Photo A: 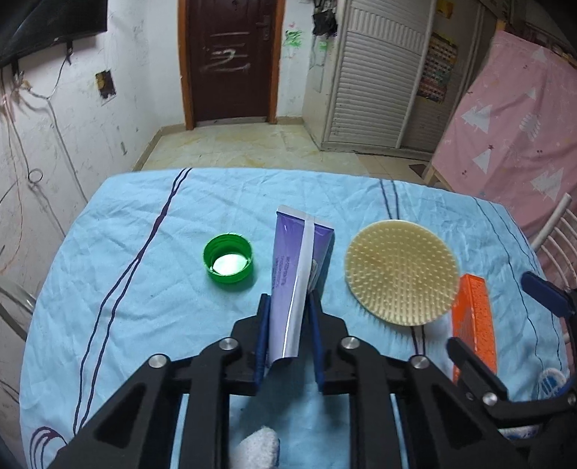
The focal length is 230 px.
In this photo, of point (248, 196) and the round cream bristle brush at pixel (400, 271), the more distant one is point (248, 196).
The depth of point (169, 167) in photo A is 154.8 centimeters.
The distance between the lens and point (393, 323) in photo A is 13.1 centimeters.
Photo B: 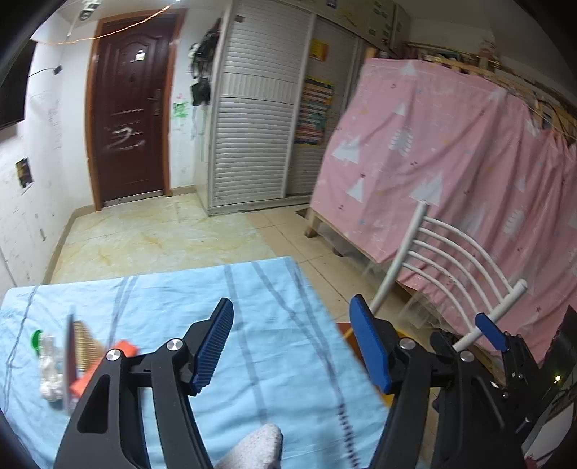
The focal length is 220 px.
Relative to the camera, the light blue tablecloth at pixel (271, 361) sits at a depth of 21.7 centimeters.
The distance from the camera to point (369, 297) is 138.9 centimeters.
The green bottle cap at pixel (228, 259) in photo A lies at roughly 15.2 centimeters from the camera.
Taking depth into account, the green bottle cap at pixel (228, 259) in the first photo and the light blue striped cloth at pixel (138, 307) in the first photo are 7.1 centimeters apart.
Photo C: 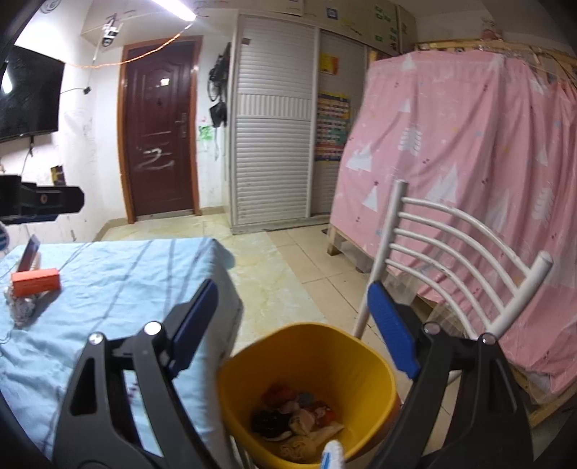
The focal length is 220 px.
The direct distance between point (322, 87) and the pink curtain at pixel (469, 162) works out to 153.2 centimeters.
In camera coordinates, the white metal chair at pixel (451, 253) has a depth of 32.4 centimeters.
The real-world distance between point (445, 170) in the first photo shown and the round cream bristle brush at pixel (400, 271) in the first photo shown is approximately 158.5 centimeters.
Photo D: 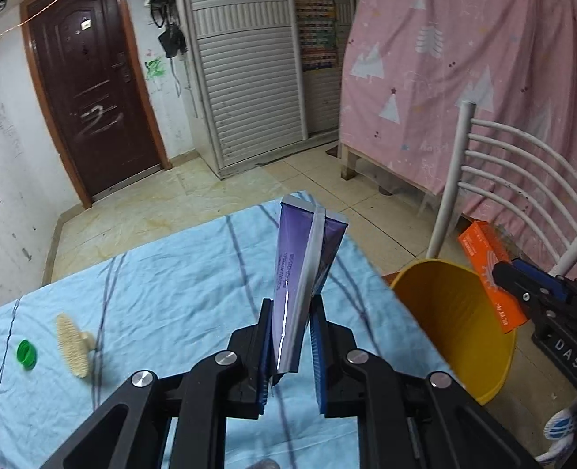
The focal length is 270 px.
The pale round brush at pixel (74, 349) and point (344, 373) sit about 23.4 centimeters from each other.
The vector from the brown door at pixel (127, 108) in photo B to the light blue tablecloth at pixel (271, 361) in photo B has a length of 237.7 centimeters.
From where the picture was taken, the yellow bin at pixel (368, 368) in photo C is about 28.3 centimeters away.
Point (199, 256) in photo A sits 15.2 centimeters from the camera.
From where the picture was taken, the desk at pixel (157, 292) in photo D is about 25.4 centimeters away.
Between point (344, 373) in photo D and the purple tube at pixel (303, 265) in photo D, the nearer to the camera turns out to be point (344, 373) in photo D.
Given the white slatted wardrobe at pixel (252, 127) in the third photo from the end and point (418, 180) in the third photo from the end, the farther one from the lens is the white slatted wardrobe at pixel (252, 127) in the third photo from the end.
